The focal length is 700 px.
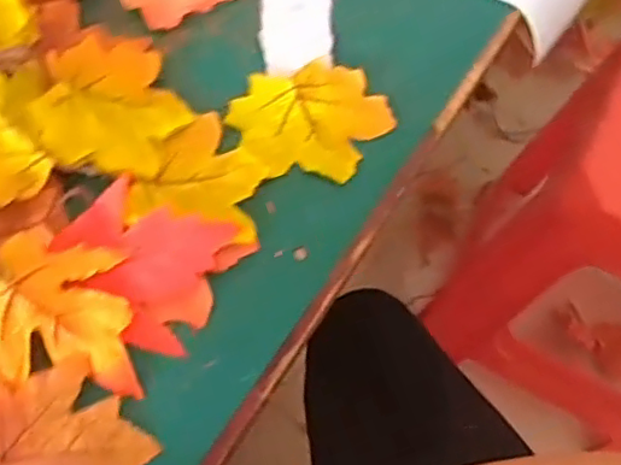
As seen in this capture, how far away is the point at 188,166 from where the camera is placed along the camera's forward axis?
0.395m

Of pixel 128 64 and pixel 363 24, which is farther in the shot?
pixel 363 24

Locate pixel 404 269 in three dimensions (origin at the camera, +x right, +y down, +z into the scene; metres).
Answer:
(0.152, 0.060, 1.148)

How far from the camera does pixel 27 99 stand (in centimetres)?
37.2

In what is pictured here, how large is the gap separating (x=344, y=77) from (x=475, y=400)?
1.126 feet

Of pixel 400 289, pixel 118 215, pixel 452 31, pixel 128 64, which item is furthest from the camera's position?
pixel 400 289

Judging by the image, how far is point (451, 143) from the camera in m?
1.336

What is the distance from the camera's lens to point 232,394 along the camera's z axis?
347mm

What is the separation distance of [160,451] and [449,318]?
766 millimetres

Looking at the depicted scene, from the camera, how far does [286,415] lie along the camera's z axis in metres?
0.924

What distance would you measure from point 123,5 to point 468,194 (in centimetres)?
98.6

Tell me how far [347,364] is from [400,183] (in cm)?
31.8

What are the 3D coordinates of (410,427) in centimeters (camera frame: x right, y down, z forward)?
(9.2, 17.9, 65.3)

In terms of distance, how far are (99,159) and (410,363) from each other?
394 millimetres

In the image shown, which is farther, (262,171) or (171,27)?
(171,27)

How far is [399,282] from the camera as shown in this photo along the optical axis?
1131 mm

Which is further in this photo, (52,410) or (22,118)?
(22,118)

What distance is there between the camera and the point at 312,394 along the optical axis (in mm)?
710

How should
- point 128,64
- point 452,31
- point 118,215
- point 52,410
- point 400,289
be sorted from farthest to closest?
point 400,289, point 452,31, point 128,64, point 118,215, point 52,410

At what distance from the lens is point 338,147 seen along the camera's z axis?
0.418 metres

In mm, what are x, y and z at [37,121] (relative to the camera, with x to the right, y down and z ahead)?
(-146, -60, 369)

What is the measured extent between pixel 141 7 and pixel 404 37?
188 mm

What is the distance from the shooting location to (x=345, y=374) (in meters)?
0.692
